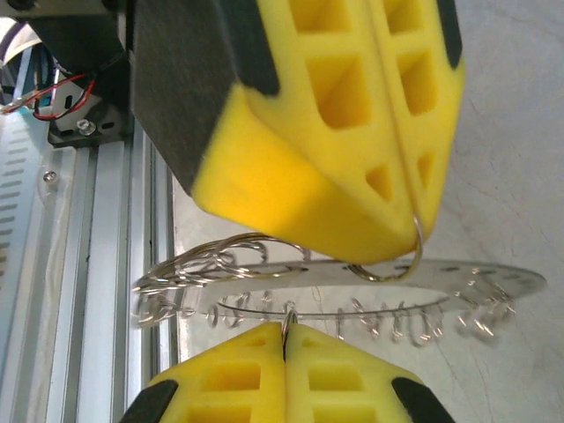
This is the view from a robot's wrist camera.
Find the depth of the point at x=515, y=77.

Approximately 0.287 m

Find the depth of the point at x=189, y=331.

Approximately 0.219 m

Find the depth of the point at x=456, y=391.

Approximately 0.194 m

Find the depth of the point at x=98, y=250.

Approximately 0.248 m

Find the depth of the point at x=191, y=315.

Approximately 0.221 m

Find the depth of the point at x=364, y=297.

Approximately 0.220 m

